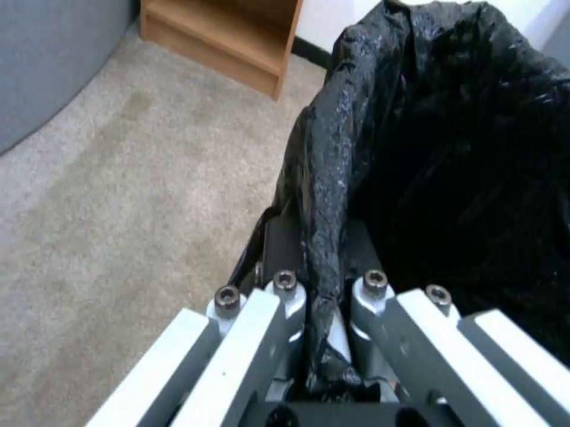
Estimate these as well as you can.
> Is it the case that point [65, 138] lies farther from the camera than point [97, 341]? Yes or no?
yes
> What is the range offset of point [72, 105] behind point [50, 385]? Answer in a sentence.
Along the optical axis, point [72, 105] is offset behind point [50, 385] by 242 millimeters.
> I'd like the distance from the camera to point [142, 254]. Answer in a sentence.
Point [142, 254] sits 440 millimeters from the camera.
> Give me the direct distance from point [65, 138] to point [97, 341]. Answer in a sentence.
distance from point [65, 138] to point [97, 341] is roughly 311 millimeters
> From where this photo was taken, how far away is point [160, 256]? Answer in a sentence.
Point [160, 256] appears at a camera distance of 449 millimeters.
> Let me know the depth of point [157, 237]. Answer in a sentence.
The distance from the camera to point [157, 237] is 466 millimeters.
